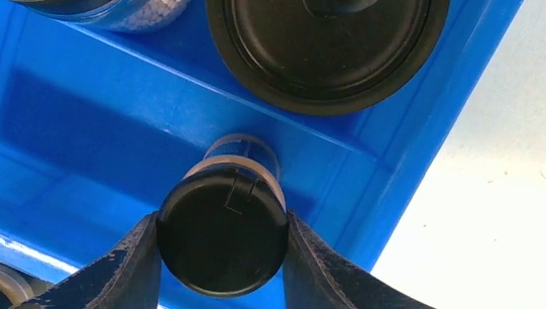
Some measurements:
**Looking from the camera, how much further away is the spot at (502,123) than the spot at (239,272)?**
11 cm

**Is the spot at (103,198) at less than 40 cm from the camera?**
Yes

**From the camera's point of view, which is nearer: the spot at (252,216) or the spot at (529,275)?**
The spot at (252,216)

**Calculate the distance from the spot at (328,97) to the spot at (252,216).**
4 cm

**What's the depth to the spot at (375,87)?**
12 cm

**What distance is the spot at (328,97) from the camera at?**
12 cm

